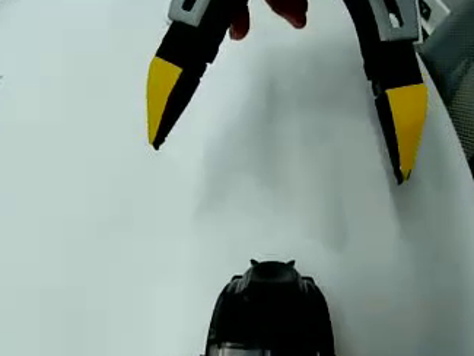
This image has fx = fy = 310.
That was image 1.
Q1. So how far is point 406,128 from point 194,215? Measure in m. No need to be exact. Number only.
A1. 0.14

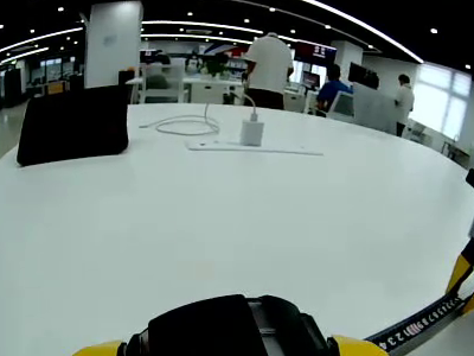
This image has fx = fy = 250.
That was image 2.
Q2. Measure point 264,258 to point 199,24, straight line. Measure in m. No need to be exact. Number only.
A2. 6.95

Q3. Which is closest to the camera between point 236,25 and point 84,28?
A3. point 84,28

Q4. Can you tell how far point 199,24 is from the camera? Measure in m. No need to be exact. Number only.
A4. 5.71

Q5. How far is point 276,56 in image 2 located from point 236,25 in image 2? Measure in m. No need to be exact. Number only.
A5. 3.95

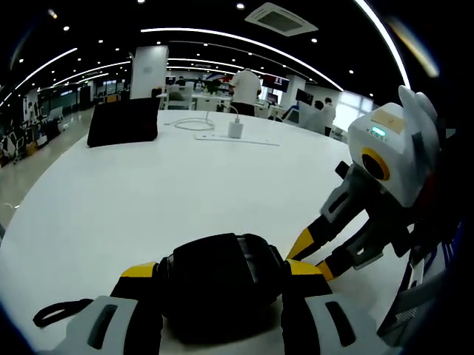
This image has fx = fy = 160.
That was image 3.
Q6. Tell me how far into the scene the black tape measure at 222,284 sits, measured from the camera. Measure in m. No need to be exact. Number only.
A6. 0.06

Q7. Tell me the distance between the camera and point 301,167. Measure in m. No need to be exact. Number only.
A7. 0.41

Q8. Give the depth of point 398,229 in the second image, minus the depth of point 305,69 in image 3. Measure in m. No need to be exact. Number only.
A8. -3.89

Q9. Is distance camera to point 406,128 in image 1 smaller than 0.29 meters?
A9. Yes.

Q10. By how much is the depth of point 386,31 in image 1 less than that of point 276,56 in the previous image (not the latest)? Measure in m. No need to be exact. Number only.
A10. 2.69

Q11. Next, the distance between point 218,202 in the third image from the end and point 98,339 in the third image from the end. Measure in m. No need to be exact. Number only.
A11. 0.12

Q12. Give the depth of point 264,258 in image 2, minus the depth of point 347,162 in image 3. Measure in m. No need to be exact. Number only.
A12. -0.40

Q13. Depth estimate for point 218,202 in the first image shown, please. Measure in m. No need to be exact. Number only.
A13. 0.21

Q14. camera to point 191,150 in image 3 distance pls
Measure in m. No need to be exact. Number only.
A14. 0.37

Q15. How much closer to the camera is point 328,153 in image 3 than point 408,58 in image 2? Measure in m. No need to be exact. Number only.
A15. 4.26

